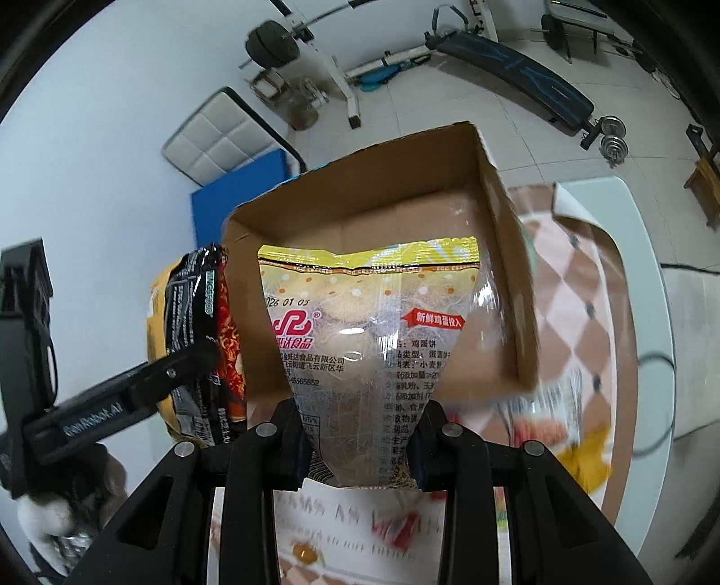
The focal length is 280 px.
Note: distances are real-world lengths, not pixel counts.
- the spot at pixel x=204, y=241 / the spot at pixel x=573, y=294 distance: 1049 millimeters
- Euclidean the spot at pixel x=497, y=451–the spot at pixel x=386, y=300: 57 millimeters
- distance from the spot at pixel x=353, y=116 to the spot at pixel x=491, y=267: 1497 millimeters
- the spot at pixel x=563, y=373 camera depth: 232 millimeters
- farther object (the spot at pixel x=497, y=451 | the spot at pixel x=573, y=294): the spot at pixel x=573, y=294
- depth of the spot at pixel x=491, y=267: 284 millimeters
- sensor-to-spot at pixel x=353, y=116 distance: 1338 millimeters
